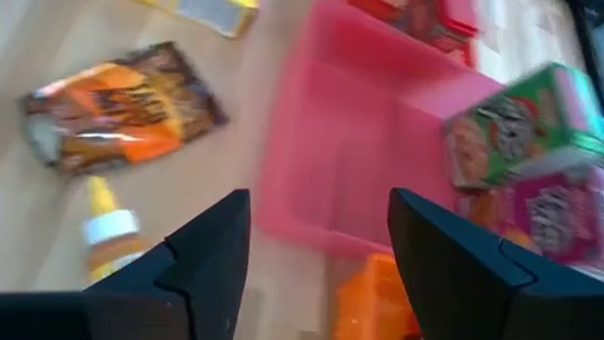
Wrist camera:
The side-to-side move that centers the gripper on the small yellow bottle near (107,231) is 11.1 centimeters to the left.
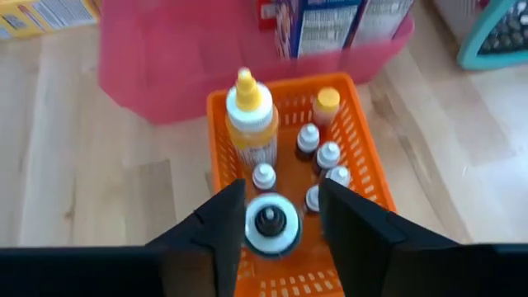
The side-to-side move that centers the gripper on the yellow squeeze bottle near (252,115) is 1.7 centimeters to the left.
